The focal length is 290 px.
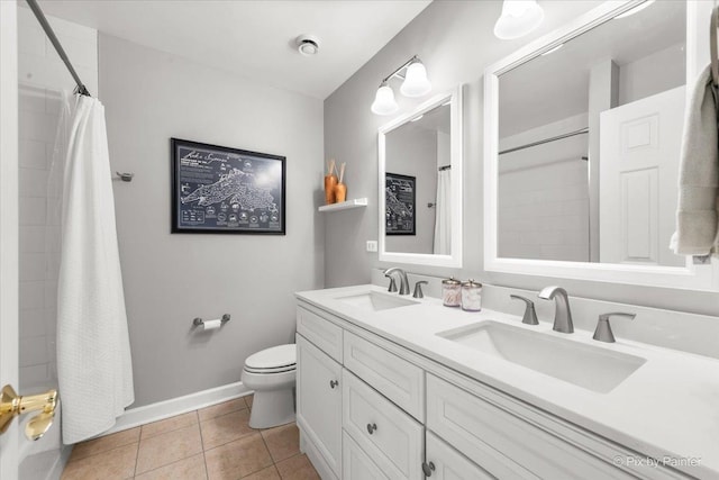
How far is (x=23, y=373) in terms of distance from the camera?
1150 millimetres

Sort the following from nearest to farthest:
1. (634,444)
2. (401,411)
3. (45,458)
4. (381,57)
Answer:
(634,444) < (401,411) < (45,458) < (381,57)

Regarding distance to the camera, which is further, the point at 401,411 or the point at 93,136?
the point at 93,136

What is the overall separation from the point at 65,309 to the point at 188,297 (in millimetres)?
654

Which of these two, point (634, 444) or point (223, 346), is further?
point (223, 346)

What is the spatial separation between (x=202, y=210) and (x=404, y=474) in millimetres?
1917

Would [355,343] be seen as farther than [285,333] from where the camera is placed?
No

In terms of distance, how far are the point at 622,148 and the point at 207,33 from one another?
2.17 meters

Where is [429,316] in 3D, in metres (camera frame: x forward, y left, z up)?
(1.13, -0.27, -0.30)

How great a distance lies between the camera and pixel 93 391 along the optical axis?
144 centimetres

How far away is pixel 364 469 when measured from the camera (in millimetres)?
1062

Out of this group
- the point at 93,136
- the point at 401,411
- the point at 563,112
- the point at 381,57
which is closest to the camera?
the point at 401,411

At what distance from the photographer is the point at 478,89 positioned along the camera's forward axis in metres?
1.31

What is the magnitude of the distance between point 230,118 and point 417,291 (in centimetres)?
182

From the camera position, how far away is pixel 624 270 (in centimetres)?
89

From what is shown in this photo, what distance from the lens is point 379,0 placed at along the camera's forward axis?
1.52 m

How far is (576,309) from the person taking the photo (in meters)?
0.97

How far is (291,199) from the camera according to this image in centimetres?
240

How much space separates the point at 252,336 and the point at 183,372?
0.48 metres

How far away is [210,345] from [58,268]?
0.99m

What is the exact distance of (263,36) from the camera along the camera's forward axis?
1780 millimetres

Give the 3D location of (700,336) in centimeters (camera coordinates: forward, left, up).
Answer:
(74, -88, -25)

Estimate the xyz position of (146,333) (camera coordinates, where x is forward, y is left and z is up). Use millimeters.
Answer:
(1861, 1371, -601)
